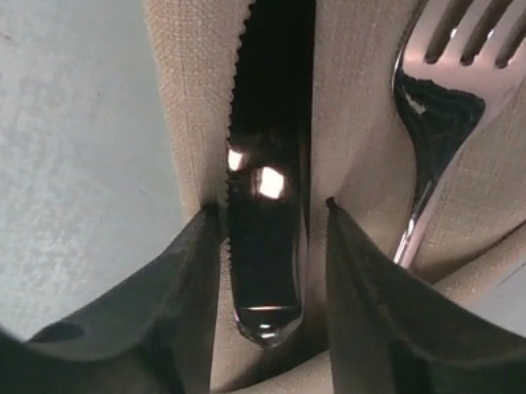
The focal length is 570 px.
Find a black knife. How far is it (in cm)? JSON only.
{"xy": [272, 97], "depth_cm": 12.0}
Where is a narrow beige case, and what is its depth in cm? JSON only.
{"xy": [375, 4], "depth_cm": 11.3}
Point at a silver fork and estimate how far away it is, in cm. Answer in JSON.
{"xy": [455, 84], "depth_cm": 12.9}
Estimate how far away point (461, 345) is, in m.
0.07
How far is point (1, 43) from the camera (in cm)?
10.9
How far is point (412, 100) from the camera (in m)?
0.13
